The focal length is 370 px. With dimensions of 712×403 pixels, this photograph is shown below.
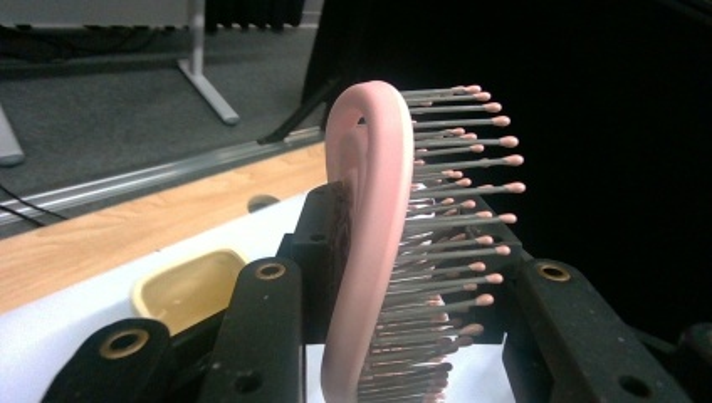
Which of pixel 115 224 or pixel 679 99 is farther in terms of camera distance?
pixel 679 99

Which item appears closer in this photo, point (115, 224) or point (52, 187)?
point (115, 224)

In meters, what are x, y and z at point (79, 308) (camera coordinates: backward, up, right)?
(-0.324, -0.095, -0.248)

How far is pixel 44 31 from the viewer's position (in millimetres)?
1598

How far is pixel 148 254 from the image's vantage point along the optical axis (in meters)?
0.380

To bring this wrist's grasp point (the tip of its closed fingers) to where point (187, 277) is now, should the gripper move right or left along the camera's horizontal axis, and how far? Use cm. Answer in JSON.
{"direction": "left", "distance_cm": 14.1}

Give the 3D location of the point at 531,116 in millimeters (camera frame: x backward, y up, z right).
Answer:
(-816, 192, 395)

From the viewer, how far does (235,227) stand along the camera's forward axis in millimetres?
442

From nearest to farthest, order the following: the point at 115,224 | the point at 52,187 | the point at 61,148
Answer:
the point at 115,224, the point at 52,187, the point at 61,148

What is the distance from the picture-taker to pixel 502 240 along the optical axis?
8.1 cm

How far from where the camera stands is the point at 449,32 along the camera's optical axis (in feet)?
3.467

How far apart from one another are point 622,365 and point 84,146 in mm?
1546

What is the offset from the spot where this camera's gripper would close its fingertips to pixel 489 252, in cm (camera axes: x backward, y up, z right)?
(3.6, -0.3, 1.9)

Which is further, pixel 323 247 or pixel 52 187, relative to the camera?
pixel 52 187

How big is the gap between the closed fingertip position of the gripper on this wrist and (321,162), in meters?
0.506

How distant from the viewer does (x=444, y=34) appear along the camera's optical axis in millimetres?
1079

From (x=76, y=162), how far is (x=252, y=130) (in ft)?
2.103

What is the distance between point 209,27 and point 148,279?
2.242 m

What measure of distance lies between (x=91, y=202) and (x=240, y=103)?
798 millimetres

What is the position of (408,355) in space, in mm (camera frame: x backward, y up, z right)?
(-81, -34, 12)

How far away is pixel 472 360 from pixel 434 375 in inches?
14.77

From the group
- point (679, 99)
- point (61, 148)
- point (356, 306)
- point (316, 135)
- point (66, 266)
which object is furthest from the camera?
point (316, 135)

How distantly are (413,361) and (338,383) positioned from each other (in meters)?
0.022

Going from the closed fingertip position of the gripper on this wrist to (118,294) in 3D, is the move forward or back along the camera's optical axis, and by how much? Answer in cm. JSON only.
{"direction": "forward", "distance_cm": 22.9}

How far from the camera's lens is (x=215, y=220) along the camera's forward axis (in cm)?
46.3

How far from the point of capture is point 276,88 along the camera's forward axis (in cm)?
189.1

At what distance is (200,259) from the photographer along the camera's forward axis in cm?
28.0
